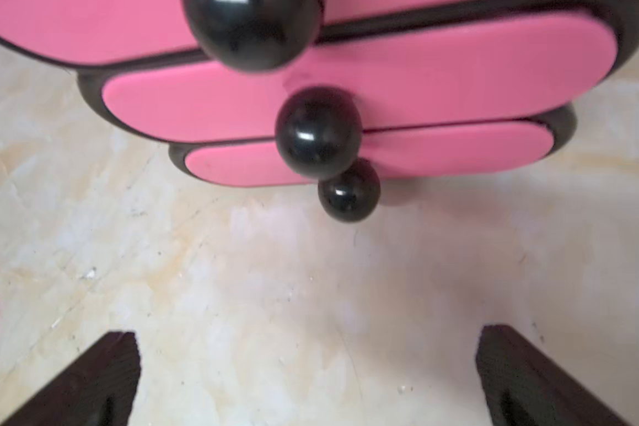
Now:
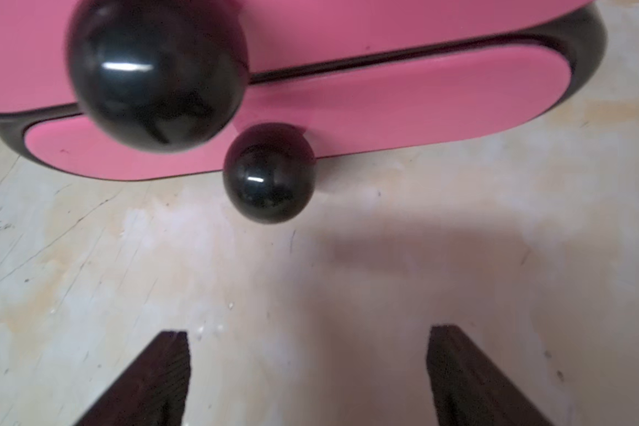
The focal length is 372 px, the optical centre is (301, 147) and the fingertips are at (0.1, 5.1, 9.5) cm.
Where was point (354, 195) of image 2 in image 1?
[402, 208]
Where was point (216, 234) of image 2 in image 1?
[300, 229]
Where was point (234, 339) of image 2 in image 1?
[314, 301]
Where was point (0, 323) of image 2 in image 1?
[141, 281]
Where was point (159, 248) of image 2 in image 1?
[258, 236]
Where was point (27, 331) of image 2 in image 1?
[162, 288]
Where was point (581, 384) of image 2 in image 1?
[556, 345]
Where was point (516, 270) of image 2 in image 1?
[515, 268]
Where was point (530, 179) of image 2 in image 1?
[529, 204]
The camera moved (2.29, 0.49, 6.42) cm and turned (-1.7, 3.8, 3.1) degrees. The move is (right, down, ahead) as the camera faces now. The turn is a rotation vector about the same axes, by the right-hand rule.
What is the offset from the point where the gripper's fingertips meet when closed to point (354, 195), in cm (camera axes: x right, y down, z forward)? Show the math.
Match in image 1: (402, 208)
Lens distortion: small
Without the rotation = (402, 208) rotated by (1.7, -3.8, -3.1) degrees = (378, 191)
Parallax in x = 378 - 354 = 24 px
Pixels from centre = 378 - 301 = 77 px
Depth = (focal length * move right - pixels from centre * move ahead) / parallax = (372 * 2.29 - 77 * 6.42) / 24 = (851.88 - 494.34) / 24 = 357.54 / 24 = 14.9 cm
Right of the camera = (x - centre x) * depth / focal length = (354 - 301) * 14.9 / 372 = 2.1 cm
Down from the camera = (y - centre y) * depth / focal length = (195 - 147) * 14.9 / 372 = 1.9 cm
From the fingertips = (right, down, depth) - fingertips = (2.1, 1.9, 14.9) - (0.1, 5.1, 9.5) = (2.0, -3.2, 5.4) cm
Would closing now pinch that exact spot? no
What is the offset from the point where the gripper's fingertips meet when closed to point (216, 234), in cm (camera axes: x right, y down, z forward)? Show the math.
Match in image 1: (300, 229)
Lens distortion: small
Without the rotation = (300, 229) rotated by (1.7, -3.8, -3.1) degrees = (280, 218)
Parallax in x = 280 - 216 = 64 px
Pixels from centre = 280 - 301 = -21 px
Depth = (focal length * move right - pixels from centre * move ahead) / parallax = (372 * 2.29 - (-21) * 6.42) / 64 = (851.88 - (-134.82)) / 64 = 986.7 / 64 = 15.4 cm
Right of the camera ~ -3.5 cm
Down from the camera ~ 3.4 cm
From the fingertips = (right, down, depth) - fingertips = (-3.5, 3.4, 15.4) - (0.1, 5.1, 9.5) = (-3.6, -1.7, 5.9) cm
Would closing now pinch that exact spot? no
